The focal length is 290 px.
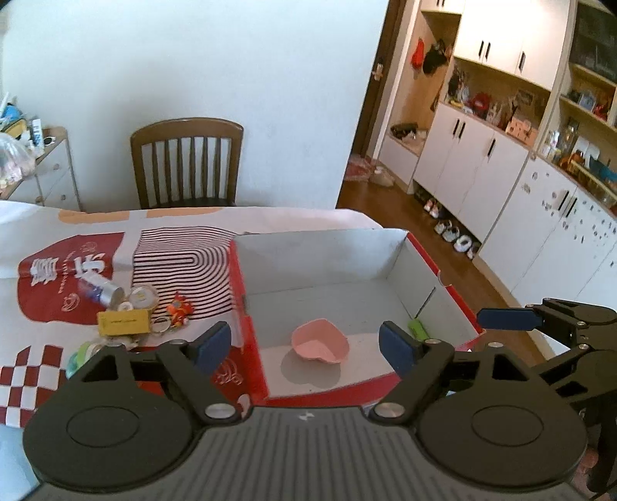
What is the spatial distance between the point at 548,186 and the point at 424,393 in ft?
6.472

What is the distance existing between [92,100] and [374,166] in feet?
8.509

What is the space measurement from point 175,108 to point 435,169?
208.1 cm

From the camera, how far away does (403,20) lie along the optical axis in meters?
2.037

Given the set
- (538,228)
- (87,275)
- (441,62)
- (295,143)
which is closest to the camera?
(87,275)

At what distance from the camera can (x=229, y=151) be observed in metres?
1.094

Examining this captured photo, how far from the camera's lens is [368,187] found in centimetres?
261.5

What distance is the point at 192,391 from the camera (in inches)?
2.54

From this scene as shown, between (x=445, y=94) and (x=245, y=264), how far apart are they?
8.148ft

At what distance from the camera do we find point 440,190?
2.218 meters

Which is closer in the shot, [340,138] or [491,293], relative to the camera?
[340,138]

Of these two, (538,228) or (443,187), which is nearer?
(538,228)

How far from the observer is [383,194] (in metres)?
2.554

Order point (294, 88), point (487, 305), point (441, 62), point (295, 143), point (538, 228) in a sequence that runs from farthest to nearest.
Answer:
1. point (441, 62)
2. point (487, 305)
3. point (538, 228)
4. point (295, 143)
5. point (294, 88)

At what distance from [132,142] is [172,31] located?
0.446 meters

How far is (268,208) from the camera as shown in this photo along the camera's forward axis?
61.4cm

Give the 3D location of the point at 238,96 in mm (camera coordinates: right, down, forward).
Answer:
(-263, -627, 983)

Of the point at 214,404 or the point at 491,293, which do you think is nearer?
the point at 214,404

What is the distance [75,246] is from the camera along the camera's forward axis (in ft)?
1.350

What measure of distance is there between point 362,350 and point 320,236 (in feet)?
0.561

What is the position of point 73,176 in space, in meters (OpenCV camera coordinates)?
(-0.998, -0.345, 0.903)

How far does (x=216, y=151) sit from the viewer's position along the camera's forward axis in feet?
3.581

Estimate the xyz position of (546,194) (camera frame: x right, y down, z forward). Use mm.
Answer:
(1503, -392, 1303)
